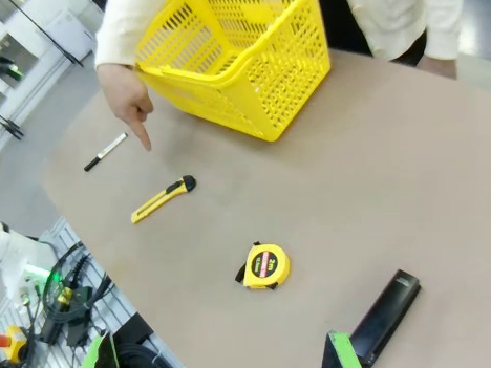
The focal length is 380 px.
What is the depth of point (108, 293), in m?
0.863
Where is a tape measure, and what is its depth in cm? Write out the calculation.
Pixel: (264, 264)
Endpoints: (255, 289), (278, 245)
Apparent size = √((278 - 255)² + (289 - 245)²) = 50 px
Physical size ≈ 6.6 cm
Distance = focal length × physical size / apparent size = 380 × 6.6 / 50 = 50.2 cm
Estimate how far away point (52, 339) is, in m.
0.882
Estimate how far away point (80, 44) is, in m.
4.023
